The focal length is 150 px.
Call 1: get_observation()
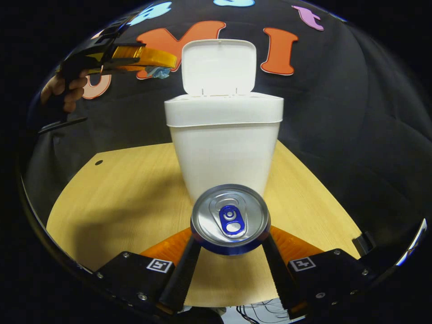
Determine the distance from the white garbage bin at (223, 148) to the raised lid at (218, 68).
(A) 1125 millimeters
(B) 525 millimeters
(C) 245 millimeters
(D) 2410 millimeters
(C) 245 millimeters
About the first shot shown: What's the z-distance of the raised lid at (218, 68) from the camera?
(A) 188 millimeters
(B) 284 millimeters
(B) 284 millimeters
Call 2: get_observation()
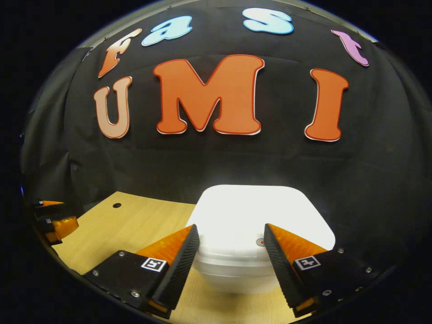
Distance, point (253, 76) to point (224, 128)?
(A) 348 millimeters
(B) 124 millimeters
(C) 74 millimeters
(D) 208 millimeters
(D) 208 millimeters
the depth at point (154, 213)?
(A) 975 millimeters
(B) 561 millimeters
(B) 561 millimeters
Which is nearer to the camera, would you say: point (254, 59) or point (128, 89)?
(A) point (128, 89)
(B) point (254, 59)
(B) point (254, 59)
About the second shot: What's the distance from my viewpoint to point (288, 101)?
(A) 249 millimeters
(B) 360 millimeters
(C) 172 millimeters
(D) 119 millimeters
(B) 360 millimeters
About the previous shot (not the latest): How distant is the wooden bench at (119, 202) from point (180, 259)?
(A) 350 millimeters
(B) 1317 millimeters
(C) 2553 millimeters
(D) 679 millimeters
(A) 350 millimeters
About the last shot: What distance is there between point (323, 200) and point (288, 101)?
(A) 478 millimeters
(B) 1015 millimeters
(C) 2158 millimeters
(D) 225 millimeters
(A) 478 millimeters
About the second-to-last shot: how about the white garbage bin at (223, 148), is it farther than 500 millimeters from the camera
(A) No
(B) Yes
(A) No
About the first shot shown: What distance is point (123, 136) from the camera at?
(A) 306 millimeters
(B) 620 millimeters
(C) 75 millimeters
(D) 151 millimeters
(B) 620 millimeters
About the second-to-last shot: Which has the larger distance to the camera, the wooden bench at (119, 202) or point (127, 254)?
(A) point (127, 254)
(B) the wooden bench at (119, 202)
(B) the wooden bench at (119, 202)
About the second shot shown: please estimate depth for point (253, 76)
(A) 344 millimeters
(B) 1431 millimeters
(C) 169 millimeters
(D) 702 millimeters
(A) 344 millimeters
